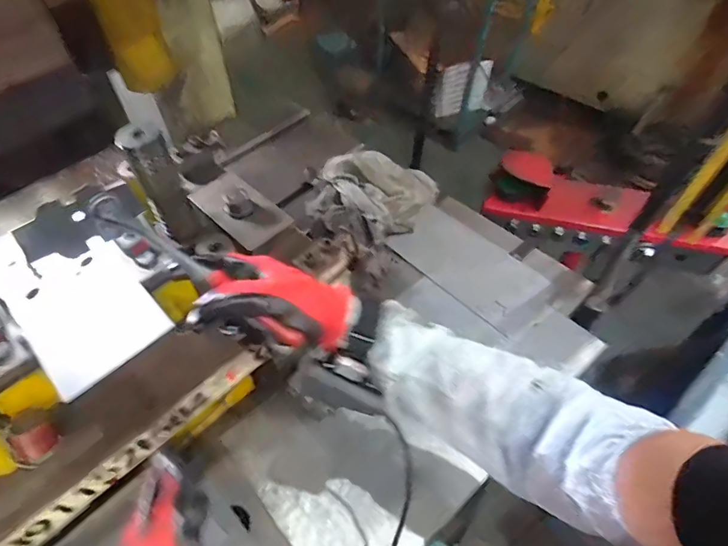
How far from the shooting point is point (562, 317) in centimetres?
71.7

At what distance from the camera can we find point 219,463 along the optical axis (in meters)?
0.56

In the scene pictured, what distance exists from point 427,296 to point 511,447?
0.40m

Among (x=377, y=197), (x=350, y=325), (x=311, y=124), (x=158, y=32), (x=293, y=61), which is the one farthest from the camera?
(x=293, y=61)

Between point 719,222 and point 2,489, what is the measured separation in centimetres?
145.5

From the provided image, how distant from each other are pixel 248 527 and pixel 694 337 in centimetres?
142.1

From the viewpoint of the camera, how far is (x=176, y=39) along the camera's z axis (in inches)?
33.79

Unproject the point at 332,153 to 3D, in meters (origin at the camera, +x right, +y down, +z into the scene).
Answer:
(-0.081, -0.294, 1.105)

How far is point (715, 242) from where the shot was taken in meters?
1.14

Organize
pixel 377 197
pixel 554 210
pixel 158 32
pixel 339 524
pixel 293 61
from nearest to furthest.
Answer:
pixel 158 32 → pixel 339 524 → pixel 377 197 → pixel 554 210 → pixel 293 61

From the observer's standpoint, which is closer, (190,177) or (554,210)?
(190,177)

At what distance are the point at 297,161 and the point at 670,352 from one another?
126.2cm

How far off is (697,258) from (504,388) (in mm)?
1115

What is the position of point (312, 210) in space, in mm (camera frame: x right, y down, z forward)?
(-98, -116, 831)

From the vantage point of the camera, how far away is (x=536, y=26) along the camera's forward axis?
2.52 m

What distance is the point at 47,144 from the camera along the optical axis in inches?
71.82

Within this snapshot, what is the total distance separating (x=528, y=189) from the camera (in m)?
1.22

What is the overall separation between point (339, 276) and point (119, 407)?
30.9cm

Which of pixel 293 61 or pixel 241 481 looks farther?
pixel 293 61

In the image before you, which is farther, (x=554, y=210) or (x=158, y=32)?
(x=554, y=210)

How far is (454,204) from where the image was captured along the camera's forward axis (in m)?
0.87

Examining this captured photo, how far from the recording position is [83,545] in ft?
1.60

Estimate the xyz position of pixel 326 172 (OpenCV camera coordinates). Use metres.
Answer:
(-0.072, -0.185, 0.832)
